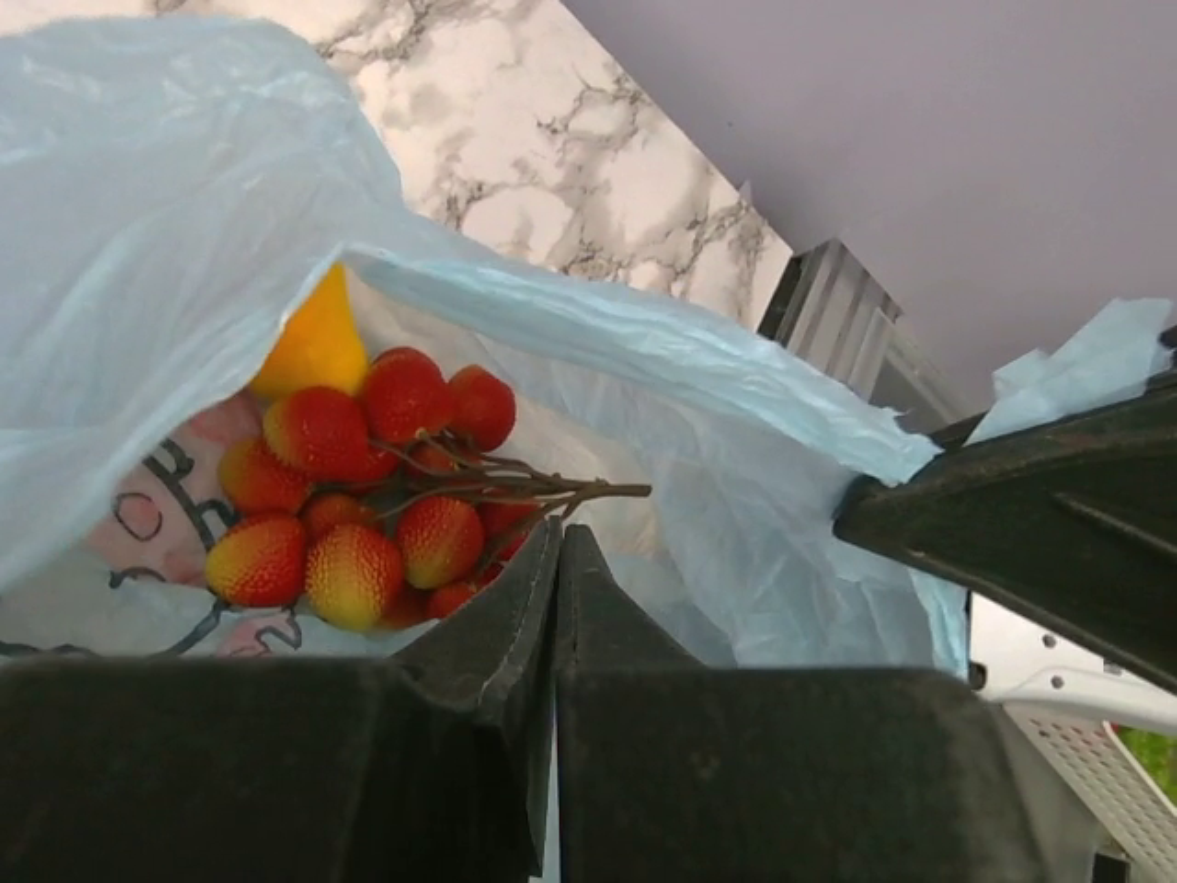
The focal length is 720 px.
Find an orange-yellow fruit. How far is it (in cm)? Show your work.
Position in the image: (254, 565)
Edges: (206, 560), (304, 560)
Size in pixels = 304 − 206 = 98 px
Real size ≈ 3.6 cm
Distance = focal length × real size / size in pixels = 720 × 3.6 / 98 = 26.4 cm
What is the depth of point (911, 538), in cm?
13.4
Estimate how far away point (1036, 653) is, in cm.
32.2
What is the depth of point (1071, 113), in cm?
41.4
